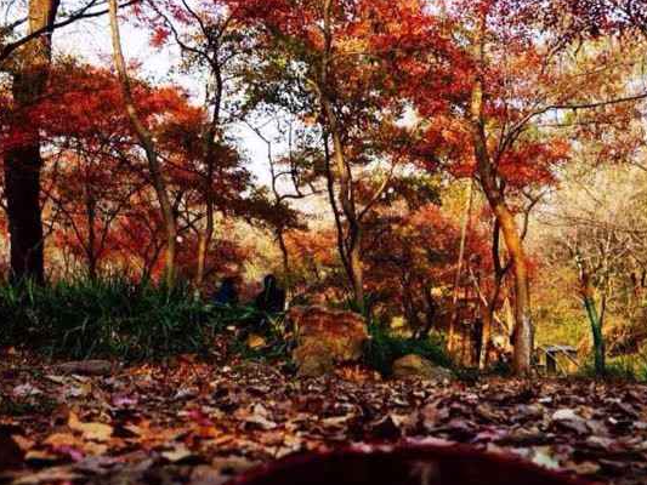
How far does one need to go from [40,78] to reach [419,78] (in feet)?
23.0

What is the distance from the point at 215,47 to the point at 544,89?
5998 mm

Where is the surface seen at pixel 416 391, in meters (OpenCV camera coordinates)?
(0.65, 1.04, 4.24)

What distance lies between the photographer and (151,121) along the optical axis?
40.5ft

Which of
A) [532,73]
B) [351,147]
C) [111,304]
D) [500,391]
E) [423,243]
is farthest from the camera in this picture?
[423,243]

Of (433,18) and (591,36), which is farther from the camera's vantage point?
(433,18)

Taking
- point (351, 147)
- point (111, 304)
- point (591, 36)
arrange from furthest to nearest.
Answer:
point (351, 147) > point (591, 36) > point (111, 304)

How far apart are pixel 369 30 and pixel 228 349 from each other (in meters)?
7.76

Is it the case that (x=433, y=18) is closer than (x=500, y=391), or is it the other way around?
(x=500, y=391)

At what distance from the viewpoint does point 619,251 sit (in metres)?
18.2

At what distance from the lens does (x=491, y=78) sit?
10498mm

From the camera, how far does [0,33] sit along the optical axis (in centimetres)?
952

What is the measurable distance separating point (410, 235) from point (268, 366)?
36.1 feet

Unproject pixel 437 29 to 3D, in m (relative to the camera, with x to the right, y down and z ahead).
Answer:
(2.10, -3.97, 11.08)

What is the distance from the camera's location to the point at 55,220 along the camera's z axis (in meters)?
15.3

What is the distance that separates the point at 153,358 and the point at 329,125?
655 cm

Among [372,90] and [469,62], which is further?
[372,90]

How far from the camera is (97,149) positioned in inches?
478

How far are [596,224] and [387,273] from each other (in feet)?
20.6

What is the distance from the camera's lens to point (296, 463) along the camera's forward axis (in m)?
0.96

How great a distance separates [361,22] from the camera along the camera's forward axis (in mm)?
11543

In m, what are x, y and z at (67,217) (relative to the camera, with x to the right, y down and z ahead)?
(-7.34, -0.72, 16.46)

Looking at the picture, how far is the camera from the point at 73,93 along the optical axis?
1044cm
